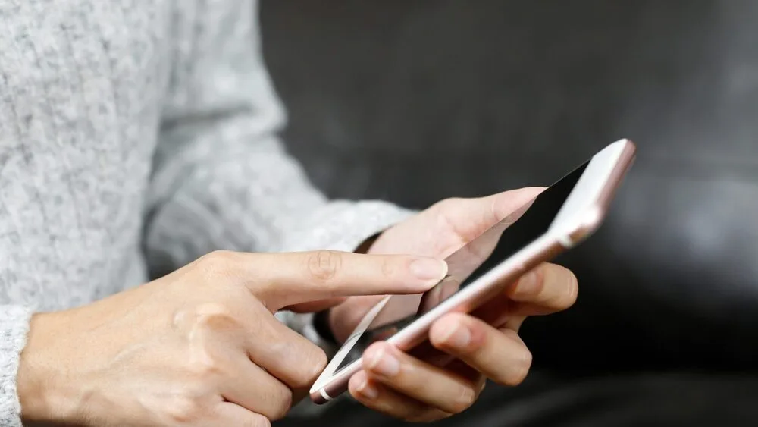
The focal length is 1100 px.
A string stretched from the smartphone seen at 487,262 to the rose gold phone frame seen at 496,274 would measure 0.024 metres.
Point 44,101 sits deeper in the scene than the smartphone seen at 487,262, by 0.075 metres.
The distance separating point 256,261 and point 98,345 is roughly 0.063 metres.
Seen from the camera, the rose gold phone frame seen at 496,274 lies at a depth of 0.341 metres.
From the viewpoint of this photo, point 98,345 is 0.387 metres away.
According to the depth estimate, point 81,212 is 0.471 metres from the camera.
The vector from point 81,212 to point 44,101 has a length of 0.055 metres.
